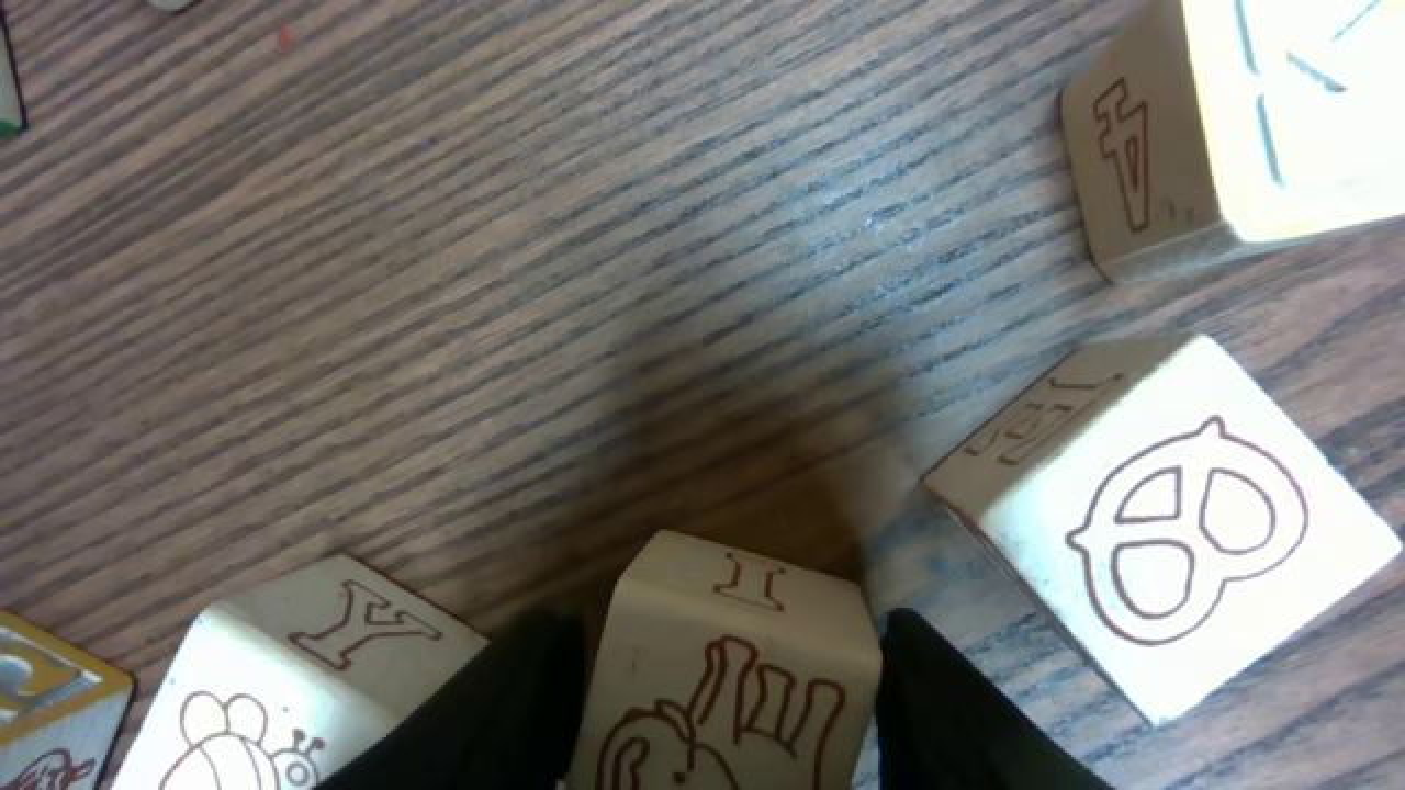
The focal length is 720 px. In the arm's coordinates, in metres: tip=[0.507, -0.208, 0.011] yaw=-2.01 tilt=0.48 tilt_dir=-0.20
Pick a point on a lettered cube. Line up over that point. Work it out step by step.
Lettered cube: pixel (66, 692)
Where the gripper would land: (698, 648)
Error right in the picture ≈ -0.101 m
Error up in the picture ≈ -0.014 m
Picture right, in the arm's axes = (cos(yaw), sin(yaw)) = (cos(-2.01), sin(-2.01)) = (-0.425, -0.905)
Picture up, in the arm's axes = (-sin(yaw), cos(yaw)) = (0.905, -0.425)
Move = error right × picture right + error up × picture up = -0.101 × (-0.425, -0.905) + (-0.014) × (0.905, -0.425) = (0.030, 0.097) m
Target = tip + move = (0.507, -0.208) + (0.030, 0.097) = (0.537, -0.111) m
Length of the move = √(0.030² + 0.097²) = 0.102 m
Lined up already (within 0.02 m)? 0.102 ≥ 0.02, so no
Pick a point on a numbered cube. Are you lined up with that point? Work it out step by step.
Numbered cube: pixel (1169, 516)
Where the gripper would land: (698, 648)
Error right in the picture ≈ 0.049 m
Error up in the picture ≈ 0.022 m
Picture right, in the arm's axes = (cos(yaw), sin(yaw)) = (cos(-2.01), sin(-2.01)) = (-0.425, -0.905)
Picture up, in the arm's axes = (-sin(yaw), cos(yaw)) = (0.905, -0.425)
Move = error right × picture right + error up × picture up = 0.049 × (-0.425, -0.905) + 0.022 × (0.905, -0.425) = (-0.001, -0.054) m
Target = tip + move = (0.507, -0.208) + (-0.001, -0.054) = (0.506, -0.262) m
Length of the move = √((-0.001)² + (-0.054)²) = 0.054 m
Lined up (within 0.02 m)? 0.054 ≥ 0.02, so no
